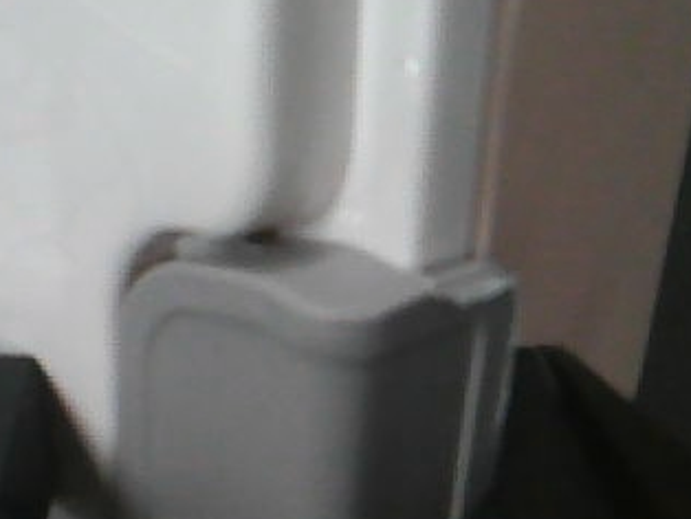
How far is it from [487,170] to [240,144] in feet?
0.07

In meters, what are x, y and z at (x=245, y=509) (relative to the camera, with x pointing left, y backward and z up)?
(0.008, -0.094, -0.021)

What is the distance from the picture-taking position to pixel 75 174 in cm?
9.9

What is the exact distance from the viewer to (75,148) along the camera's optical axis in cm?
9.8

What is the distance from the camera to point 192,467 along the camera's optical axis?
0.10 m

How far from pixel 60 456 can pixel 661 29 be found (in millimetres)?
71

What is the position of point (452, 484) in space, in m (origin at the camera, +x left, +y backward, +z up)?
(-0.008, -0.093, -0.018)

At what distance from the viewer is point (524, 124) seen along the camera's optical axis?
90 mm

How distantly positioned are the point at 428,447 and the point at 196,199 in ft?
0.09

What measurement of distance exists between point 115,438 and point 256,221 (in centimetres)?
2.9

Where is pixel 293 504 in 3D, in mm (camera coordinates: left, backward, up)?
(4, -89, -19)

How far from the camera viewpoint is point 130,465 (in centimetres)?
10.1

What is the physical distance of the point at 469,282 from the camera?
0.285 feet

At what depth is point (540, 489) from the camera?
3.83 inches

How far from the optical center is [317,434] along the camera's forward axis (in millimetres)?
84

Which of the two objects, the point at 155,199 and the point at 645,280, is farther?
the point at 645,280

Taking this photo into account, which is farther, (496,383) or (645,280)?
(645,280)

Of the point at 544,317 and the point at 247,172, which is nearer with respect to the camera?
the point at 247,172

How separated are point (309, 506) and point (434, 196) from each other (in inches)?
1.03

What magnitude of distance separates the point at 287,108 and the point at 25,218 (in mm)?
38

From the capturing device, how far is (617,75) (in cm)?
9.8
